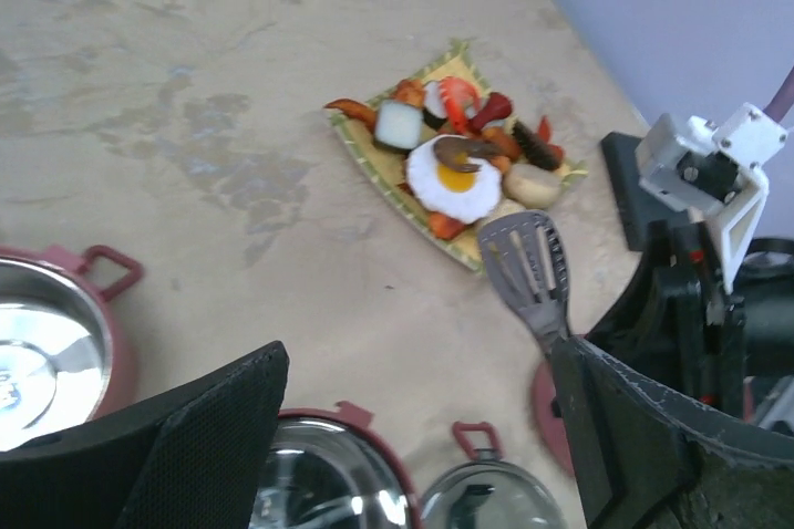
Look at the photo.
Query: I need the width of the food @ (533, 185). In mm, please.
Result: 57 millimeters
Query: Please tell me the depth of the food @ (533, 185) as seen from the camera. In mm, please.
Result: 477 millimeters
Query: So how far away from us is the fried egg in this picture in mm?
Result: 444 millimeters
